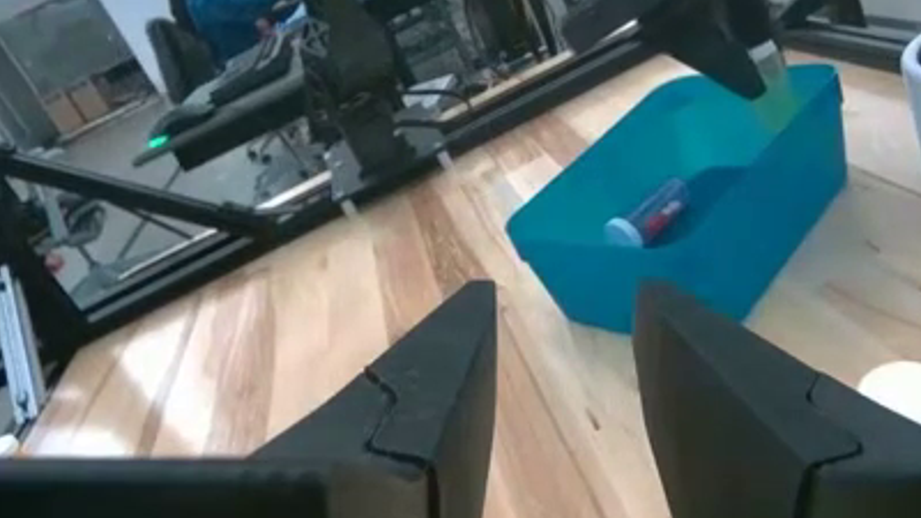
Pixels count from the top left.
Relative to the white cap near (x=903, y=385), which way, right or left in the camera view, is the gripper's sideways misalignment?
1. left
2. right
1

Turned upside down by a half turn, would the image show the teal basket near (x=765, y=178) in its right half?
1. no
2. yes
1

If this photo were placed immediately to the right of another photo, would the teal basket near (x=765, y=178) be closer to the join than to this photo's outer edge?
1. no
2. yes
1

